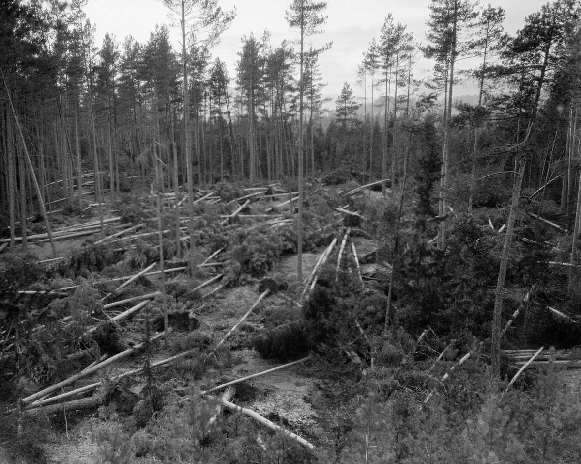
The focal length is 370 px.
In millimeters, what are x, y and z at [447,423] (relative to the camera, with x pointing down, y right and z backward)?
(3184, 2616, -6082)

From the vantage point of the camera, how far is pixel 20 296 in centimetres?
632

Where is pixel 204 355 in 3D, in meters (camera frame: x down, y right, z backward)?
(3.13, -2.19, -9.29)

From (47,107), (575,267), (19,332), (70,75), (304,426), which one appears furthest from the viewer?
(47,107)

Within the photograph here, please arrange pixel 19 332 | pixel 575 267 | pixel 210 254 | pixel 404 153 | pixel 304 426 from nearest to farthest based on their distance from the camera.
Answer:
pixel 19 332, pixel 304 426, pixel 404 153, pixel 575 267, pixel 210 254

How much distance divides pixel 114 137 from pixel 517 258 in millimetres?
39029

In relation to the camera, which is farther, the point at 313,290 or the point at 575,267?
the point at 575,267

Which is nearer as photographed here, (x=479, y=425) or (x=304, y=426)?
(x=479, y=425)

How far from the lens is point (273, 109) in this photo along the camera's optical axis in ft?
130

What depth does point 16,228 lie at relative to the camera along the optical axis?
63.8 ft

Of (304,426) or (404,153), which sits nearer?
(304,426)

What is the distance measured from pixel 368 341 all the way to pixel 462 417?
379 cm

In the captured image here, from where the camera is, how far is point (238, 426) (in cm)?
608

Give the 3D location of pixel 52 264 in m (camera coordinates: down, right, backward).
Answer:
(1.27, -9.49, -14.54)

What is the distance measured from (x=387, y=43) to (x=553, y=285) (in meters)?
20.8

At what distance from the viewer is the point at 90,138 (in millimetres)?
40344

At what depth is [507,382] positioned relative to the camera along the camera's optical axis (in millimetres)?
8219

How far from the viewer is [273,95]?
37656mm

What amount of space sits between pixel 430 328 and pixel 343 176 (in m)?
29.2

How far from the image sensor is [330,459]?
4.63m

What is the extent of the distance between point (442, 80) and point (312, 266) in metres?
10.7

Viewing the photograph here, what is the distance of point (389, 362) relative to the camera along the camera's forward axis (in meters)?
9.02

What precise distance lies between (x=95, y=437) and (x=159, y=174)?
24.8 feet
